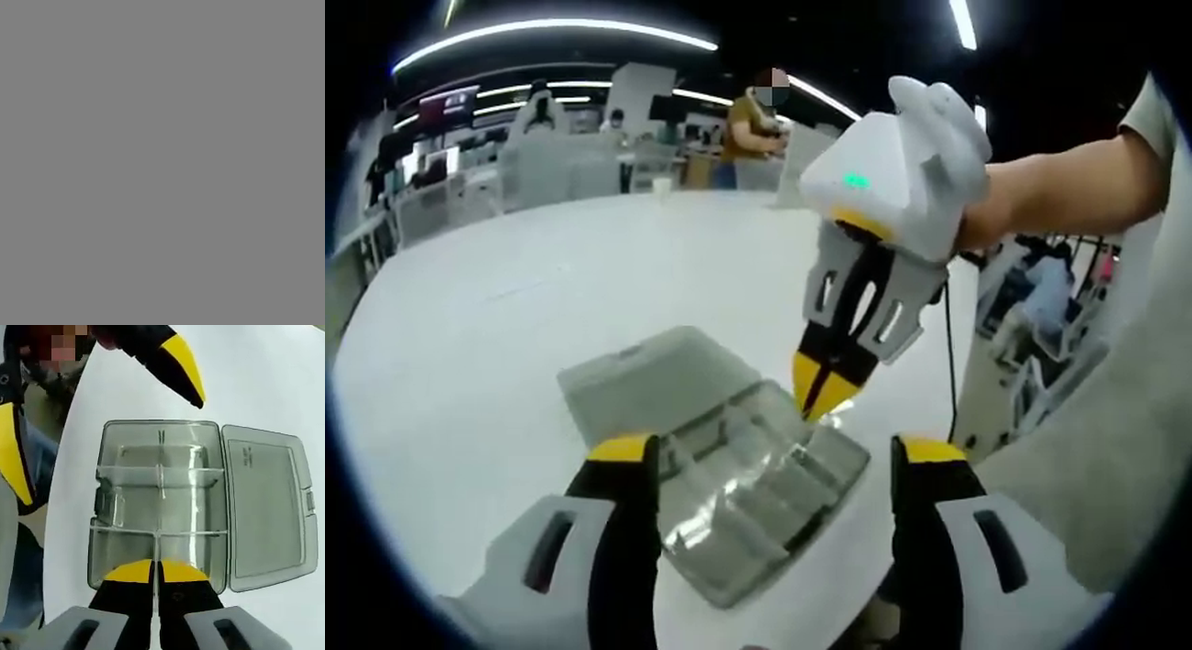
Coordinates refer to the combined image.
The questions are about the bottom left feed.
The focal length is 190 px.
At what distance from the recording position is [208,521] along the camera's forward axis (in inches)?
7.86

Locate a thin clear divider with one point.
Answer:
[159, 527]

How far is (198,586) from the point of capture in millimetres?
79

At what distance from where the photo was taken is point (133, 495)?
0.689ft

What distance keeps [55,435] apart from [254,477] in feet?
4.009

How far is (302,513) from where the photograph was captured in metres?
0.184

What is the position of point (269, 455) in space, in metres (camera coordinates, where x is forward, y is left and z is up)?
(0.200, -0.126, 0.035)

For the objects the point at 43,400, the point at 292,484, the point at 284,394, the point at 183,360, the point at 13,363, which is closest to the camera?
the point at 13,363

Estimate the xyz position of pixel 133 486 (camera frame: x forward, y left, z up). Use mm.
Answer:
(212, 32, 0)

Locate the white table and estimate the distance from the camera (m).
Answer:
(281, 369), 0.278 m

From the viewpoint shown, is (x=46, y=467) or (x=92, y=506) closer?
(x=92, y=506)

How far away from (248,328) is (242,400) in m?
0.295

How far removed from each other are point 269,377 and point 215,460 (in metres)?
0.225

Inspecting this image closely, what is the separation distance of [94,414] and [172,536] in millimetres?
189

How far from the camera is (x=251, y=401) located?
249 millimetres

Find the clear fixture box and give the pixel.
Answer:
(157, 503)

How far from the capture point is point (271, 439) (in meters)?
0.199

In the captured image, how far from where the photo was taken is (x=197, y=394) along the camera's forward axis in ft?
0.362

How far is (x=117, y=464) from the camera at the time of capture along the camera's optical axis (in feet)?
0.728

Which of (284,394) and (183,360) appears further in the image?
(284,394)

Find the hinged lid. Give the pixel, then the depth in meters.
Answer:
(267,507), 0.190 meters
